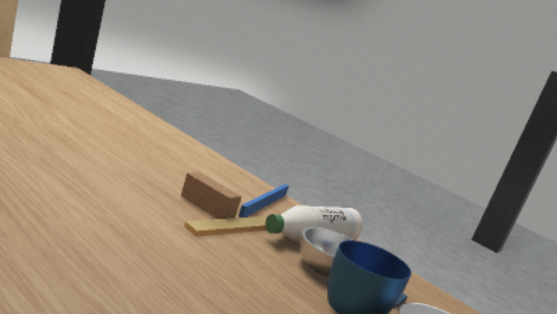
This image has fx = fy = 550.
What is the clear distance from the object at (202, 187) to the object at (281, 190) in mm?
16

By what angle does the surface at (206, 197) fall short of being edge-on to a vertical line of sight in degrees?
0

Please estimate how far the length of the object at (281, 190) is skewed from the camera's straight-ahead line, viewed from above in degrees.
18

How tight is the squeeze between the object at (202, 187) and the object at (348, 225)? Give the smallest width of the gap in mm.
56

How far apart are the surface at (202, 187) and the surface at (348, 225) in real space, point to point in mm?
245

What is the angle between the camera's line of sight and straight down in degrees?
76

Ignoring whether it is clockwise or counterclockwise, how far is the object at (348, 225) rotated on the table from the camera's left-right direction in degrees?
36

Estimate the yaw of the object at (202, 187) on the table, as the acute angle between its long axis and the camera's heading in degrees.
59

